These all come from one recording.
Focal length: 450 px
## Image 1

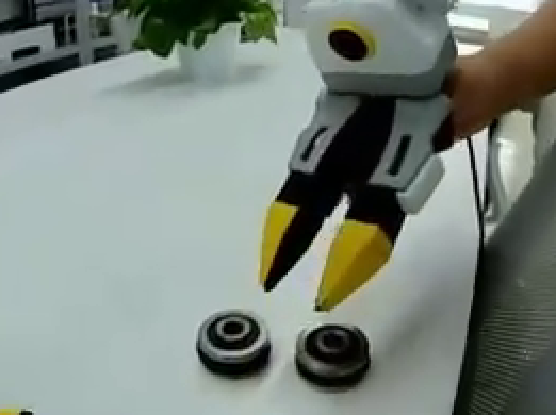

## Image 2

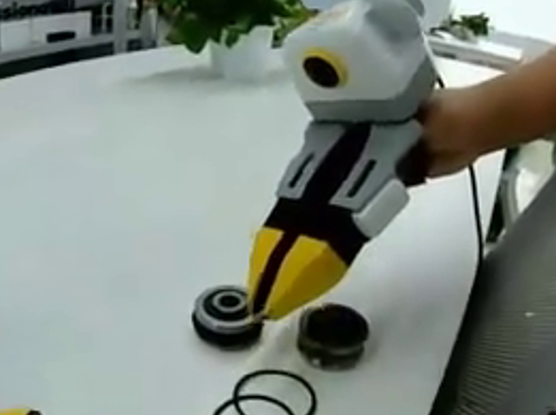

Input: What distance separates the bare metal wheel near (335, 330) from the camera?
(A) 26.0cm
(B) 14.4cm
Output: A
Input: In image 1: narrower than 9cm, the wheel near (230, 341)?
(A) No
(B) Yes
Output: B
